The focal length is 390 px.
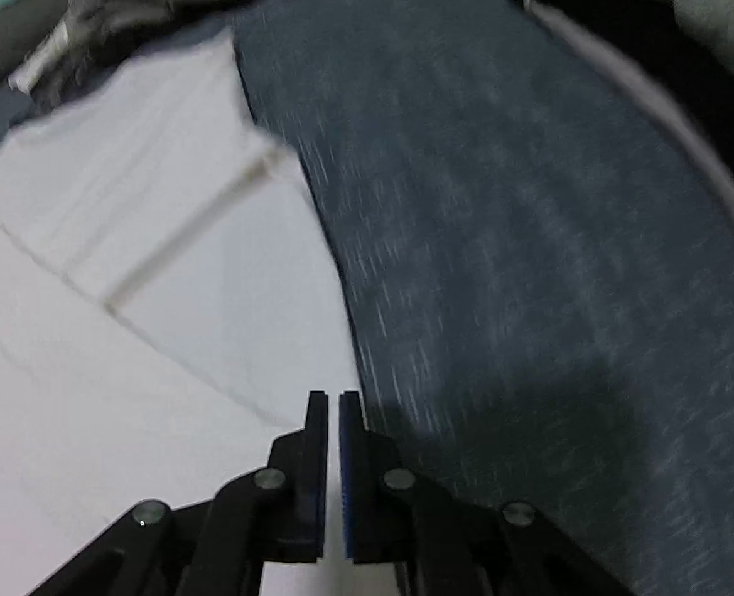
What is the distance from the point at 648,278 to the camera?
14.4 centimetres

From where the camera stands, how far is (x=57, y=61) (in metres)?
0.31

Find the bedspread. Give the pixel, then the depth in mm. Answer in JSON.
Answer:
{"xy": [552, 283], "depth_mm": 149}

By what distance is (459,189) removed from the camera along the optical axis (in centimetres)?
17.8

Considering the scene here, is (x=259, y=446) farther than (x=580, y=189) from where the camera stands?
No

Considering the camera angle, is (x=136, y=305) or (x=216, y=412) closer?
(x=216, y=412)

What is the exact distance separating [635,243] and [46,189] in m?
0.38

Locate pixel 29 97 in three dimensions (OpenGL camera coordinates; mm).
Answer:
(-457, 286, -324)

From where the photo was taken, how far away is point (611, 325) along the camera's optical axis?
5.40 inches

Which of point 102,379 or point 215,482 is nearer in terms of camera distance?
point 215,482

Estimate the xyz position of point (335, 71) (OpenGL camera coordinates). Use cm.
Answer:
(-1.9, 16.1, -23.9)

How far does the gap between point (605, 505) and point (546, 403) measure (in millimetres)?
47

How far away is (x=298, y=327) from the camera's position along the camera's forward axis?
0.15 m

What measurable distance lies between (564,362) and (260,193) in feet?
0.53

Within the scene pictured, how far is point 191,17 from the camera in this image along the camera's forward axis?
0.33m

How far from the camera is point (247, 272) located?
0.17m

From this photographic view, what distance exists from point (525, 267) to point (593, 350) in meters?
0.04

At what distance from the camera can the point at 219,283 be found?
168mm
